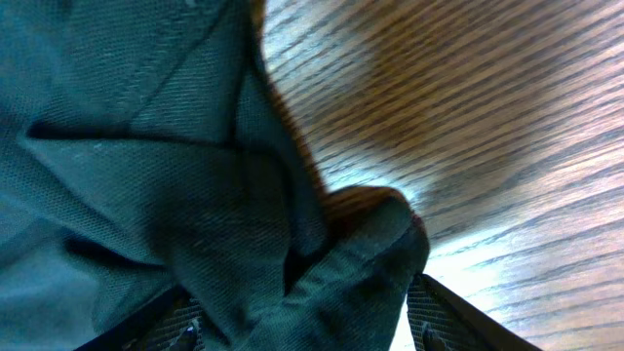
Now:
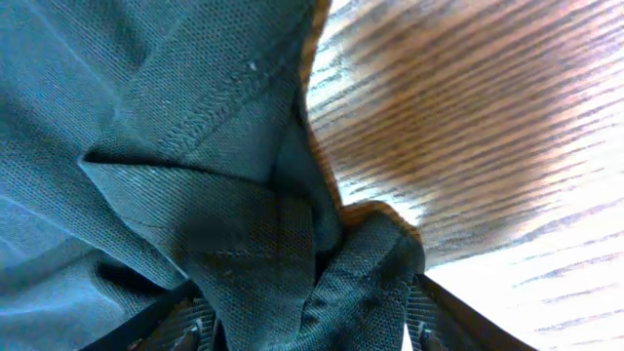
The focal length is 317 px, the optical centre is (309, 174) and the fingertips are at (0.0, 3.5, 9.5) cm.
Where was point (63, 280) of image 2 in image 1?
[35, 259]
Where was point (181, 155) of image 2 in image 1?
[132, 116]
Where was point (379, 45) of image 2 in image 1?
out of view
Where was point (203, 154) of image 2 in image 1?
[154, 113]
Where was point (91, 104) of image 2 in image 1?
[28, 65]
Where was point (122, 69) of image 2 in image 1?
[54, 19]
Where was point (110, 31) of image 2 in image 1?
out of view
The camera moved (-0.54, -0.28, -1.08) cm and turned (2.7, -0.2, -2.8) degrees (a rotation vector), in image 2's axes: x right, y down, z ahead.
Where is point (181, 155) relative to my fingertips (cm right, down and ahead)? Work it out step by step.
In image 1: (132, 116)
Lens distortion: small
Without the rotation = (132, 116) rotated by (-2.7, 0.2, 2.8) degrees = (138, 123)
Shift in x = 138 - 181 = -43 px
Pixels from centre = 138 - 309 = -171 px
Depth = (focal length × move right - pixels from centre × move ahead) / shift = (317 × (-0.54) - (-171) × (-1.08)) / (-43) = (-171.18 - 184.68) / (-43) = -355.86 / (-43) = 8.3 cm
Right of the camera = (x - centre x) × depth / focal length = (181 - 309) × 8.3 / 317 = -3.4 cm
Down from the camera = (y - centre y) × depth / focal length = (155 - 174) × 8.3 / 317 = -0.5 cm
Offset = (right, down, depth) - fingertips = (-3.4, -0.5, 8.3) - (0.0, 3.5, 9.5) = (-3.4, -4.0, -1.2) cm
Between the fingers? no
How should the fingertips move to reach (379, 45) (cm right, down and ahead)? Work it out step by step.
In image 1: out of view, so can't triangulate
Estimated depth ≈ 7.5 cm
Right of the camera = (x - centre x) × depth / focal length = (379 - 309) × 7.5 / 317 = 1.7 cm
Down from the camera = (y - centre y) × depth / focal length = (45 - 174) × 7.5 / 317 = -3.1 cm
Offset = (right, down, depth) - fingertips = (1.7, -3.1, 7.5) - (0.0, 3.5, 9.5) = (1.7, -6.6, -2.0) cm
Between the fingers? no
